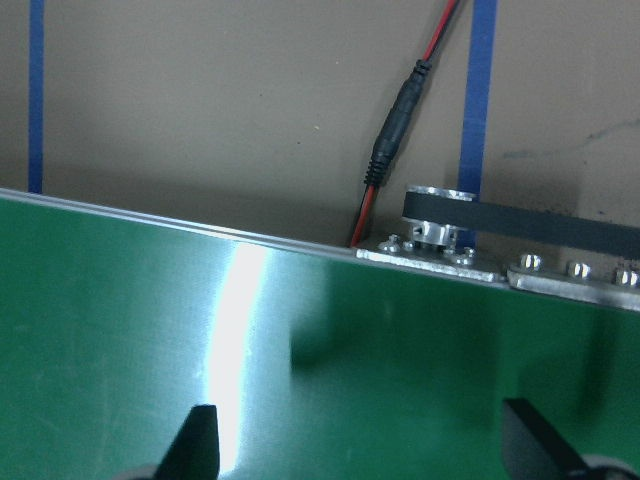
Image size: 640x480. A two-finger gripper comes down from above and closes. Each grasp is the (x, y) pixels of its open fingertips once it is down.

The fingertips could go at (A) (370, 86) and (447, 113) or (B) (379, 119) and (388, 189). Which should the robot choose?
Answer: A

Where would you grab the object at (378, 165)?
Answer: [[352, 141], [416, 168]]

